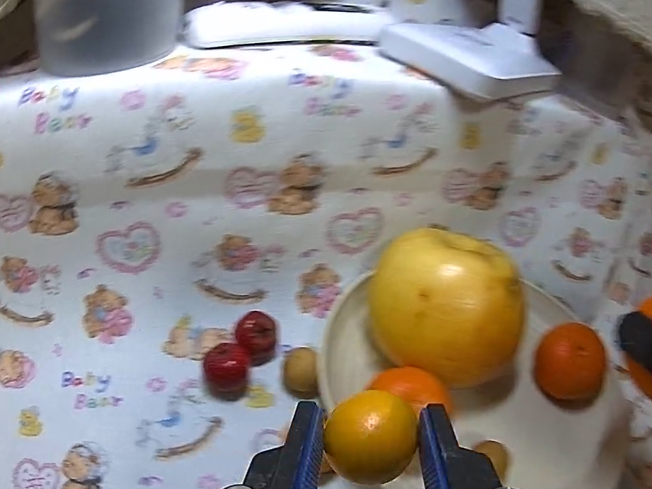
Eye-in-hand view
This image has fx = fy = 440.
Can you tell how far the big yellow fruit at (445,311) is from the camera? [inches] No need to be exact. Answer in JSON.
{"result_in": 8}
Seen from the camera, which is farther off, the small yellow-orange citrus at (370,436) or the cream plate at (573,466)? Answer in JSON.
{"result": "cream plate"}
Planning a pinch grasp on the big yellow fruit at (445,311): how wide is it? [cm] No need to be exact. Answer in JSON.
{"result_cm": 8}
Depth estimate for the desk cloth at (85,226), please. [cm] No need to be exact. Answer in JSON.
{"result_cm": 19}
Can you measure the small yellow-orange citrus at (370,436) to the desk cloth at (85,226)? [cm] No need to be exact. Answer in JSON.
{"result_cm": 18}
